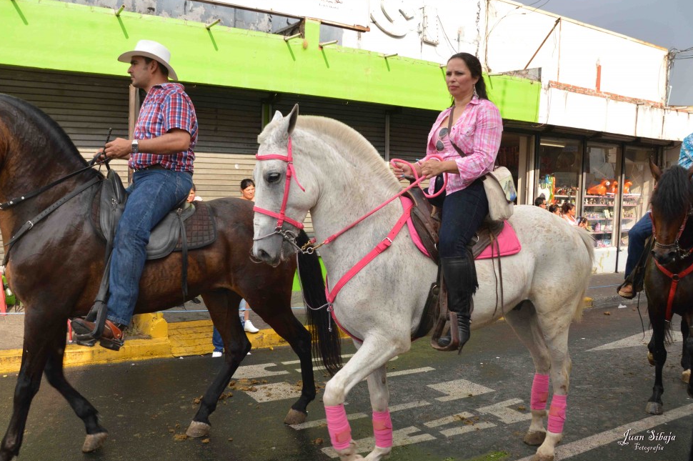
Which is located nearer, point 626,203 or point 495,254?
point 495,254

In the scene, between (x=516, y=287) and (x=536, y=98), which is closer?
(x=516, y=287)

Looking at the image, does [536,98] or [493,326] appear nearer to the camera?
[493,326]

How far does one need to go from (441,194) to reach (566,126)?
41.0ft

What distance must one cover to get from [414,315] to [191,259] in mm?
1872

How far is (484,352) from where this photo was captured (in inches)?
287

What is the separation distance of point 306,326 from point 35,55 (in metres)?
6.23

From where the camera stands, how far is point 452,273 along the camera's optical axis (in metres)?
3.38

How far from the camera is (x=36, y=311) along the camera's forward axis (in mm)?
3663

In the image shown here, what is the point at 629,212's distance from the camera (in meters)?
18.3

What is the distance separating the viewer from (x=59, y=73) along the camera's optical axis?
29.5 ft

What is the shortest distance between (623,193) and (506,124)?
5.76 meters

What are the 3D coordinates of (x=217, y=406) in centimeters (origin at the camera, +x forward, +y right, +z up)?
(500, -119, -162)

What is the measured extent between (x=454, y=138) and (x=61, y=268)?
282 cm

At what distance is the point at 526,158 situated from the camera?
15854mm

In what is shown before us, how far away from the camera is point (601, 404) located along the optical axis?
5214 mm

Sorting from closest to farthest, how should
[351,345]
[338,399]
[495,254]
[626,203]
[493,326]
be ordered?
1. [338,399]
2. [495,254]
3. [351,345]
4. [493,326]
5. [626,203]

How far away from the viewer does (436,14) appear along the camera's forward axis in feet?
47.5

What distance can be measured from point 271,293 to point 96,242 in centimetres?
142

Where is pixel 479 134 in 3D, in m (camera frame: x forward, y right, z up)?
(3.50, 0.85, 0.62)

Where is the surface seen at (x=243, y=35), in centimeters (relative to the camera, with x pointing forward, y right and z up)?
(989, -186, 353)

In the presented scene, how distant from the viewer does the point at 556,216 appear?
438 centimetres

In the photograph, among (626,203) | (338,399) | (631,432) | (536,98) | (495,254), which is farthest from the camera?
(626,203)
